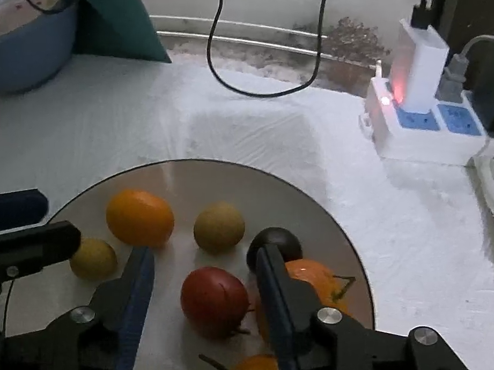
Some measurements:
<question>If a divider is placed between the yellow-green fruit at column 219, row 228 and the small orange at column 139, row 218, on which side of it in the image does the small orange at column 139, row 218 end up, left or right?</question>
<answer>Left</answer>
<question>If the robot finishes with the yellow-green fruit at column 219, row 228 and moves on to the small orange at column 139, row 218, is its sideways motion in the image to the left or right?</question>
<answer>Left</answer>
